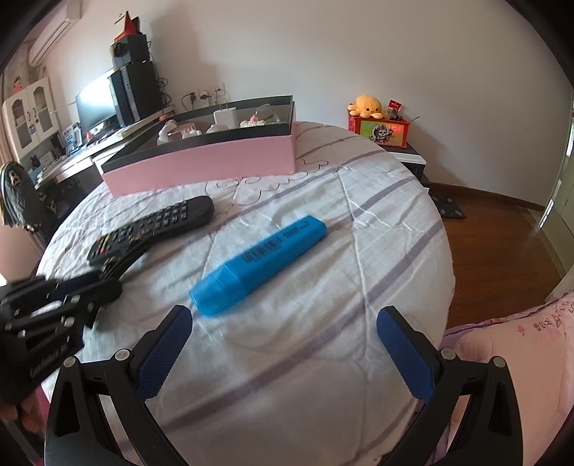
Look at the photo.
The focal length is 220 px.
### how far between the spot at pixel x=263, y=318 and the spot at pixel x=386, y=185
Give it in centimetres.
Approximately 17.6 cm

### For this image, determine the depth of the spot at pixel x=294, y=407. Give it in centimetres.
Approximately 8.3 cm

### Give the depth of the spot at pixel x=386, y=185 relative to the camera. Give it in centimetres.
Approximately 20.3 cm

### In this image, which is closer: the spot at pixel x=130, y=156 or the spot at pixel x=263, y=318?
The spot at pixel x=263, y=318

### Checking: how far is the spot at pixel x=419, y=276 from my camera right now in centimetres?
Approximately 12.7 cm

